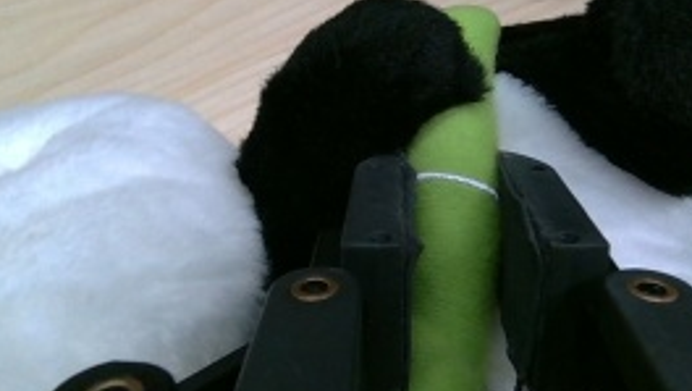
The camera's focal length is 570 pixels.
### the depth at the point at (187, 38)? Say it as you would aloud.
two hundred fifty-one millimetres

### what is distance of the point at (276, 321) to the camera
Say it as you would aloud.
sixty-eight millimetres

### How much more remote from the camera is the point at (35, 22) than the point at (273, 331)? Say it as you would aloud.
one hundred eighty-six millimetres

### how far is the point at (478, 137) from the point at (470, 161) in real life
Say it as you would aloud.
eight millimetres

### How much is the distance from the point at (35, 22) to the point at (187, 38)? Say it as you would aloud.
sixty-four millimetres

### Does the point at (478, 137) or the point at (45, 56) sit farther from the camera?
the point at (45, 56)

